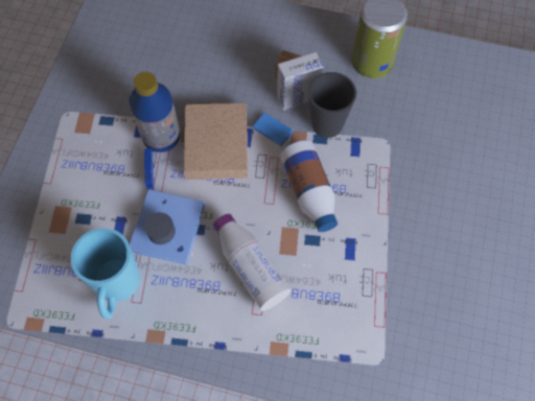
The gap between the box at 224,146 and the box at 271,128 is 0.9 cm.
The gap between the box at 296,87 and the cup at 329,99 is 1.4 cm.
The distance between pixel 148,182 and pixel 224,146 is 11.9 cm.
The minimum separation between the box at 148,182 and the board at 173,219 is 0.5 cm.
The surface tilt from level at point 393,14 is 0 deg.
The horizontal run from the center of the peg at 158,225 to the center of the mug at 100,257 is 8.7 cm.
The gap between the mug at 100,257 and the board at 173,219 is 0.9 cm.
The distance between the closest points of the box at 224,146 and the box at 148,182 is 4.6 cm.
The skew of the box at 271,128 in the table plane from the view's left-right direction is 36 deg.
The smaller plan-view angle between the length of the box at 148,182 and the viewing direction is 6 deg.
